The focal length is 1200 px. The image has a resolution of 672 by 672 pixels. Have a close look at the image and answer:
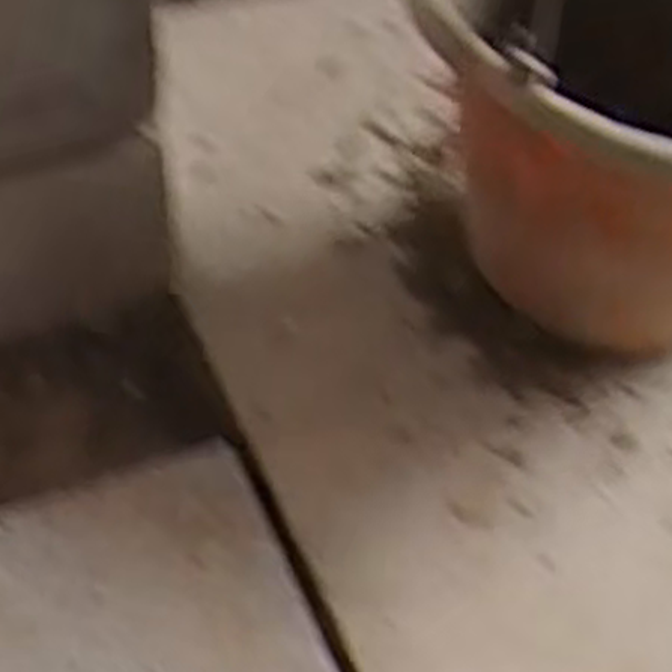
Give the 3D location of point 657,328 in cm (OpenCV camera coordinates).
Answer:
(16.6, -0.4, 61.5)

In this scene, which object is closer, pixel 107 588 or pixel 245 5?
pixel 107 588

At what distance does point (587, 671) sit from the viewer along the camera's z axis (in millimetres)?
509

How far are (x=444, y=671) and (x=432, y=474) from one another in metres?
0.103

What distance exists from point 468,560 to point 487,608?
0.087 ft

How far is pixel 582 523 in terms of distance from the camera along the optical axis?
563 mm

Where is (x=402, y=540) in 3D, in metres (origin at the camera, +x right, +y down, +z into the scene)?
(0.030, 0.094, 0.550)

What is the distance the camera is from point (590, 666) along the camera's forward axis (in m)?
0.511

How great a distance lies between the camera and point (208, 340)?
0.641 meters

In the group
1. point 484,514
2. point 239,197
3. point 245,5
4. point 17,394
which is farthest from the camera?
point 245,5

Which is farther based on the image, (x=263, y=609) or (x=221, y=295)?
(x=221, y=295)

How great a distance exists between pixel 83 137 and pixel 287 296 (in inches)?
5.57

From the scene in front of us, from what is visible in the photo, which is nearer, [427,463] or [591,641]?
[591,641]

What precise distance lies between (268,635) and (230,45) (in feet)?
1.428

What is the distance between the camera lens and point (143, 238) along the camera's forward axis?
623 millimetres

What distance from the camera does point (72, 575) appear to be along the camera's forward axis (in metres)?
0.520

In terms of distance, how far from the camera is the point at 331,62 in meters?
0.803

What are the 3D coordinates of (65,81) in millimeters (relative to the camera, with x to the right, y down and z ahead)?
(-115, -107, 528)

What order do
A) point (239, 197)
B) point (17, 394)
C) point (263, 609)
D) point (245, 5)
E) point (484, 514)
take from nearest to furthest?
1. point (263, 609)
2. point (484, 514)
3. point (17, 394)
4. point (239, 197)
5. point (245, 5)

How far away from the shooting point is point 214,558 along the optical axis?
52.3 cm

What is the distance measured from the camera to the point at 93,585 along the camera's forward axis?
518 millimetres

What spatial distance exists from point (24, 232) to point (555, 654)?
322mm

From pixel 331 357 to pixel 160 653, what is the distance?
0.184 meters
